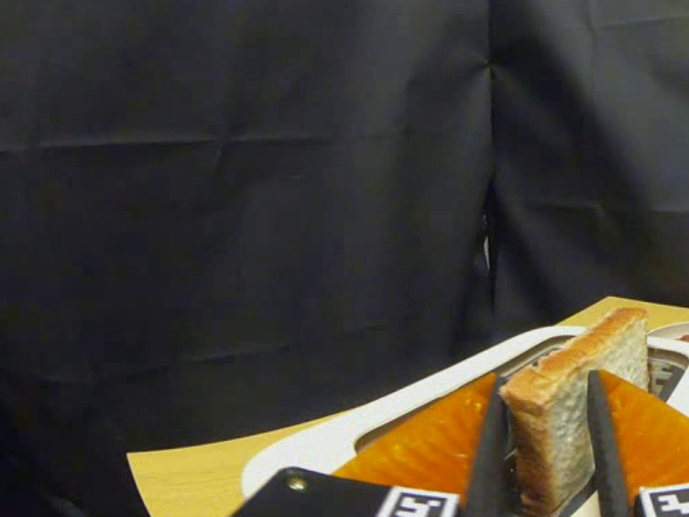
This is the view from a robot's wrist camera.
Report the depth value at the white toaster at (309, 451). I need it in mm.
147 millimetres.
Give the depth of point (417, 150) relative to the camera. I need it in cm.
71.5 centimetres.
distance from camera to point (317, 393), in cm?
72.4 centimetres.
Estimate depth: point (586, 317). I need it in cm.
59.7 centimetres.
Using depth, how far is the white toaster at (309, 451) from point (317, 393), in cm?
60.7 centimetres.
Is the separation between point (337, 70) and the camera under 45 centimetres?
No.
